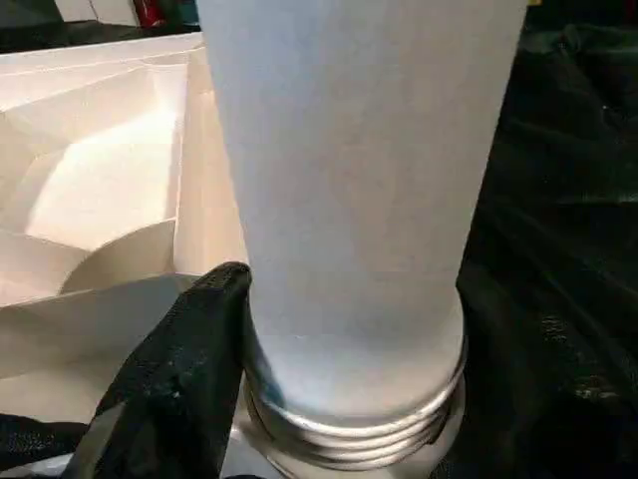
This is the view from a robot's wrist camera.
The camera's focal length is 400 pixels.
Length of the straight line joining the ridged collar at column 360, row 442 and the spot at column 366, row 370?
0.7 inches
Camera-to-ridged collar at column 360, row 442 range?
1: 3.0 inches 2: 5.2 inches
1
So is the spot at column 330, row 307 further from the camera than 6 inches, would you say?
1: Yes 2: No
2
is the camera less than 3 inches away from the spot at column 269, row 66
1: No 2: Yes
2
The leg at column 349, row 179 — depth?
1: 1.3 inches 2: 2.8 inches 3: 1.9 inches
3
